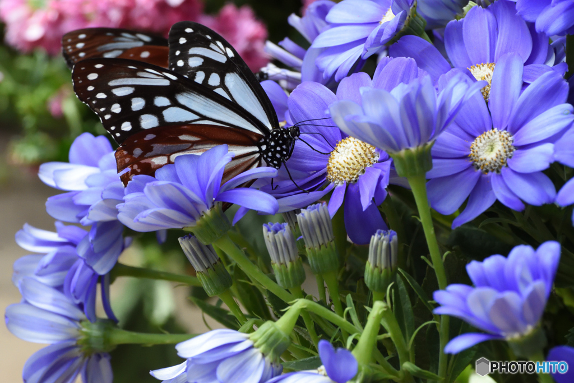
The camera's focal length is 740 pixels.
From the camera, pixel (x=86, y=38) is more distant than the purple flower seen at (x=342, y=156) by 10 centimetres.
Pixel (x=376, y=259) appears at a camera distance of 18 centimetres.
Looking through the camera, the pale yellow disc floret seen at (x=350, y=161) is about 21 centimetres away.
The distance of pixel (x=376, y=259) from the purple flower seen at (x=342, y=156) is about 4 centimetres.
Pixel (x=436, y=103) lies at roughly 17 centimetres from the camera.
